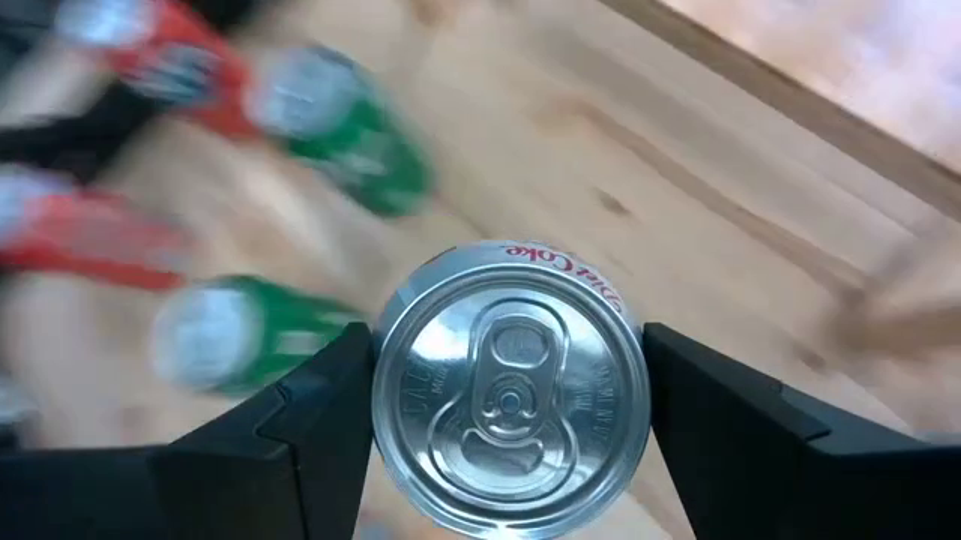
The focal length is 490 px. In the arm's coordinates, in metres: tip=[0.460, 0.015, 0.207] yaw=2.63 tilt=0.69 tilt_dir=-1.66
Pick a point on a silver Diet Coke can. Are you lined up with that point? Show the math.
Silver Diet Coke can: pixel (508, 393)
Spot straight below the gripper: (524, 348)
Offset right in the picture ≈ -0.001 m
Offset up in the picture ≈ -0.010 m
Picture right, in the arm's axes = (cos(yaw), sin(yaw)) = (cos(2.63), sin(2.63)) = (-0.872, 0.490)
Picture up, in the arm's axes = (-sin(yaw), cos(yaw)) = (-0.490, -0.872)
Move = offset right * picture right + offset up * picture up = -0.001 * (-0.872, 0.490) + (-0.010) * (-0.490, -0.872) = (0.006, 0.008) m
Target = tip + move = (0.460, 0.015) + (0.006, 0.008) = (0.466, 0.023) m
Length of the move = sqrt(0.006^2 + 0.008^2) = 0.010 m
Lined up (within 0.02 m)? 0.010 < 0.02, so yes
